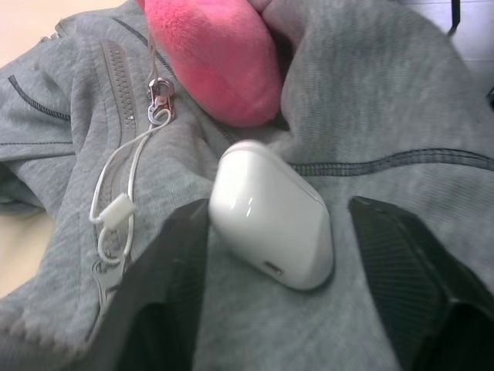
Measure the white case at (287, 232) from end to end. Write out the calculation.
Actual size ≈ 5.1 cm
Opposite edges: (218, 170), (331, 272)
Apparent size = √((331 - 218)² + (272 - 170)²) = 152 px
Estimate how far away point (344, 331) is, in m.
0.085
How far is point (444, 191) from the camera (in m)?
0.091
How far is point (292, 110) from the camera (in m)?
0.118
